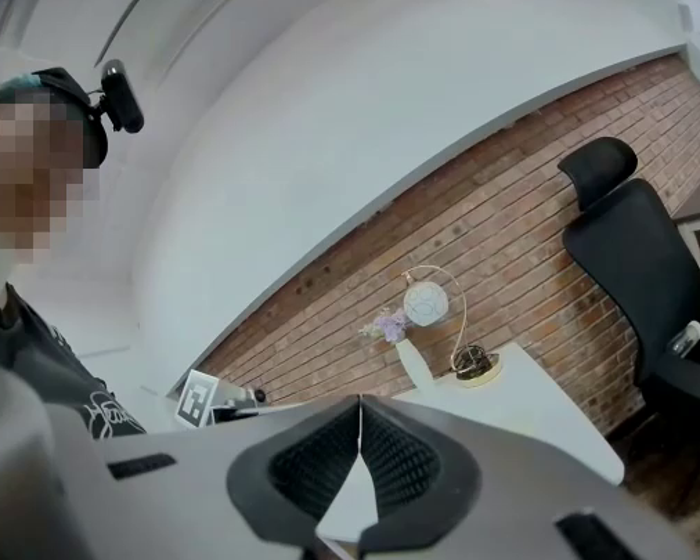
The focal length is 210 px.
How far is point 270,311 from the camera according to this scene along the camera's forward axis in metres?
1.11

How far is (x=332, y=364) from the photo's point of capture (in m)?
0.94

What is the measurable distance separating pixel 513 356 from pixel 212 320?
150.8 centimetres

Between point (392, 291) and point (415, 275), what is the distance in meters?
0.11

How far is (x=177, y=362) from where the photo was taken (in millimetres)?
1485

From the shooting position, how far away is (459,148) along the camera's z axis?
0.63 m

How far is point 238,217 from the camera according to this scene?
3.360 ft

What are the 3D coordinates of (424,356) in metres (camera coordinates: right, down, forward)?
(0.291, 0.299, 0.761)

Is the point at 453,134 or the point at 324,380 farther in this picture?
the point at 324,380

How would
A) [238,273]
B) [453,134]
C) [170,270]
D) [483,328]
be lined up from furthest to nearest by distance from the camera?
[170,270]
[238,273]
[483,328]
[453,134]

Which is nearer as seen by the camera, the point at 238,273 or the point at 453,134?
the point at 453,134

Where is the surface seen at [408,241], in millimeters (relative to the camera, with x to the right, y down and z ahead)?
(229, -153, 793)

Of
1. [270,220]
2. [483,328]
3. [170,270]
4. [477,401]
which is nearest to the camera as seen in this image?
[477,401]

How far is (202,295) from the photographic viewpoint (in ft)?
3.94

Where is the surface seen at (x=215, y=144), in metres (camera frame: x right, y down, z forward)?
(-0.942, -0.954, 1.194)

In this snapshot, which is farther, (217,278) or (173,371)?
(173,371)

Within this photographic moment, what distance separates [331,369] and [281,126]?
1234mm

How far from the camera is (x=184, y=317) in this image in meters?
1.35

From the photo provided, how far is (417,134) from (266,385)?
146.9 centimetres

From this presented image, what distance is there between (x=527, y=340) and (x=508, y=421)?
16.90 inches

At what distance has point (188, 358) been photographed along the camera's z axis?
1362 millimetres

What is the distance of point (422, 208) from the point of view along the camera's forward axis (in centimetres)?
76.7

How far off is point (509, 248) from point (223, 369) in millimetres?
1864
